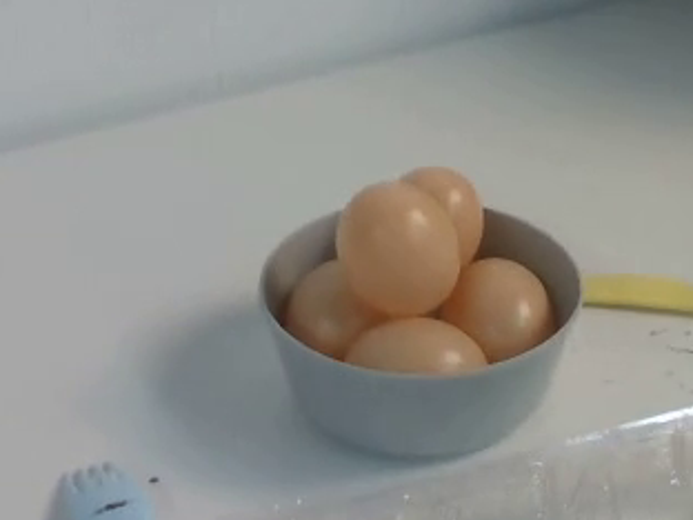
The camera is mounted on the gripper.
is the eggs at pixel (398,247) nearer to camera compared to point (56,76)
Answer: Yes.
Now determine: point (489,1) or point (576,301), which is farther from the camera?
Answer: point (489,1)
I'd like the distance from the camera to point (545,152). Use inches.
Answer: 27.2 inches or so.
Given point (409,112) and point (483,503), return the one farther from the camera.
Answer: That's point (409,112).
